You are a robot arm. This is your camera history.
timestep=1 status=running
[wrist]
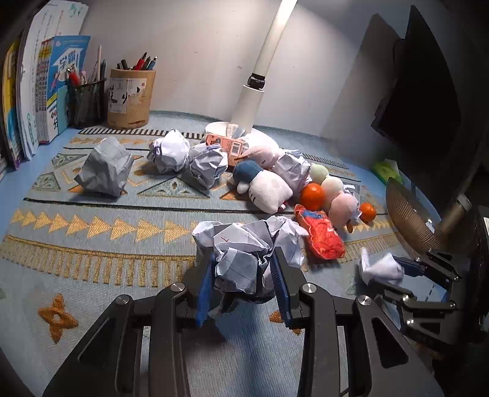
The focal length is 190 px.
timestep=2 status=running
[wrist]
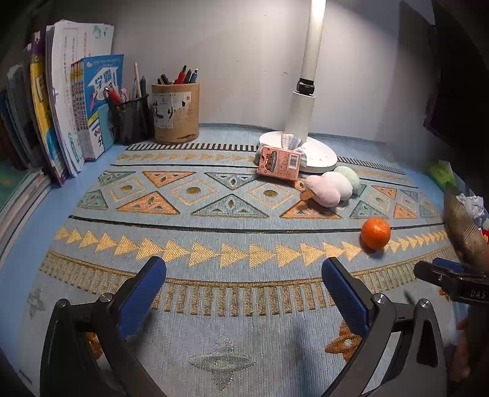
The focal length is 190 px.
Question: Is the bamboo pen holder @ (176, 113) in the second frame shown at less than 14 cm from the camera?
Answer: no

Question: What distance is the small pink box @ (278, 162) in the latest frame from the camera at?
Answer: The estimated depth of the small pink box @ (278, 162) in the latest frame from the camera is 25.5 cm.

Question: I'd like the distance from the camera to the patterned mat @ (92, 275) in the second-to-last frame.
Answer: From where the picture was taken, the patterned mat @ (92, 275) in the second-to-last frame is about 11.0 cm away.

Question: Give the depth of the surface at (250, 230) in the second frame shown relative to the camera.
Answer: The camera's distance to the surface at (250, 230) in the second frame shown comes out to 19.4 cm.

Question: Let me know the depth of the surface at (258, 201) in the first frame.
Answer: The surface at (258, 201) in the first frame appears at a camera distance of 21.9 cm.

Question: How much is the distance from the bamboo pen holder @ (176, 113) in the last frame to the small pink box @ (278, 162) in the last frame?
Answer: Measured in 3D, the distance from the bamboo pen holder @ (176, 113) in the last frame to the small pink box @ (278, 162) in the last frame is 20.9 cm.

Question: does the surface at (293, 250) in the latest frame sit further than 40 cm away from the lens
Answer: no

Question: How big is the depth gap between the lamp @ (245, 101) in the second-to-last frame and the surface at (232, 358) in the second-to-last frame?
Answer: From the viewpoint, the lamp @ (245, 101) in the second-to-last frame is farther than the surface at (232, 358) in the second-to-last frame by approximately 23.9 cm.

